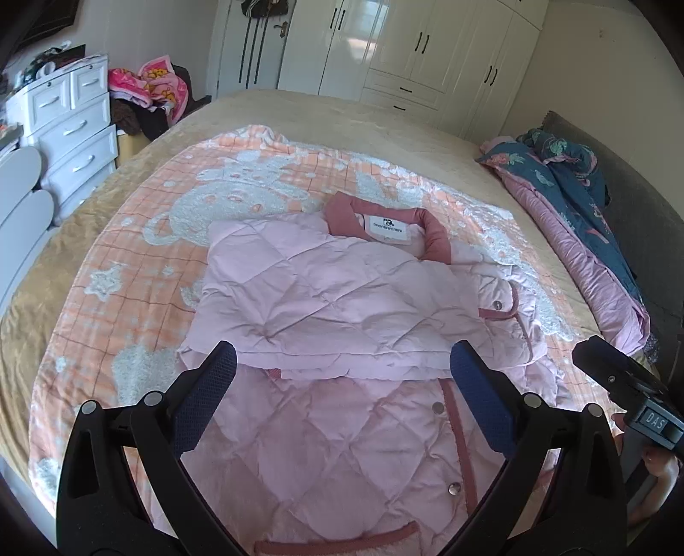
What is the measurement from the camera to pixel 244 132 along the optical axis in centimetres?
56.5

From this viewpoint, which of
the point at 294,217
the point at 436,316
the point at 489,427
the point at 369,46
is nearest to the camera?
the point at 489,427

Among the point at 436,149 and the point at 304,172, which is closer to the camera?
the point at 304,172

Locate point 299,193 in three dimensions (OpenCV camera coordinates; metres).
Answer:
(-0.084, -0.157, 0.508)

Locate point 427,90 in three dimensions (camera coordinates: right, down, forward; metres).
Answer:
(0.840, -1.784, 2.026)

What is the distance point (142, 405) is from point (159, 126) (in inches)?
67.20

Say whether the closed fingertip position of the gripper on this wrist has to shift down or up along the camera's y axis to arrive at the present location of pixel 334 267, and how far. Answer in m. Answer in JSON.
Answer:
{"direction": "up", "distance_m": 0.040}

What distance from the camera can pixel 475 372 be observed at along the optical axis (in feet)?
0.274

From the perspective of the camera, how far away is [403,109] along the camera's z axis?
2.198 metres

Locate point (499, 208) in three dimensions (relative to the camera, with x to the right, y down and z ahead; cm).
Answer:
(52.8, -21.6, 75.3)

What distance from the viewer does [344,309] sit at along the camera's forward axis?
0.855 ft

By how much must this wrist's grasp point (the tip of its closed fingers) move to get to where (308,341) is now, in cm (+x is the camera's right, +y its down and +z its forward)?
(-3.0, 2.7, 10.0)

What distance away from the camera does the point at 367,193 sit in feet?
1.881

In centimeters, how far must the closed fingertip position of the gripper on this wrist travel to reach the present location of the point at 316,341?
10.6

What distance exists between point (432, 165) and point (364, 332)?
0.831 metres

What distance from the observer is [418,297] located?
0.294 m

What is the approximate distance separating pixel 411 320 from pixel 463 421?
13.8cm

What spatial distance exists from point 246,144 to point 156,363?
1.821ft

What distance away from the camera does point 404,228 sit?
47.0cm

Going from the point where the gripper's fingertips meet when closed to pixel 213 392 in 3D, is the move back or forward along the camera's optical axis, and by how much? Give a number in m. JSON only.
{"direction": "back", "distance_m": 0.048}

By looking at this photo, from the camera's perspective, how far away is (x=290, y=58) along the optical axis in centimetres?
180.0

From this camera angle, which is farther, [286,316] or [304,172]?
[304,172]

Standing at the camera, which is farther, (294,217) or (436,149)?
(436,149)

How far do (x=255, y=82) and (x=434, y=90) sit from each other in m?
1.978

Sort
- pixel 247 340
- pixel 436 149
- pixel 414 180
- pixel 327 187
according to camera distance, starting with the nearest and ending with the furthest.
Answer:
pixel 247 340 → pixel 327 187 → pixel 414 180 → pixel 436 149

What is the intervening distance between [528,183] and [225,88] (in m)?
3.218

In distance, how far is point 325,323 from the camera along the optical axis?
245mm
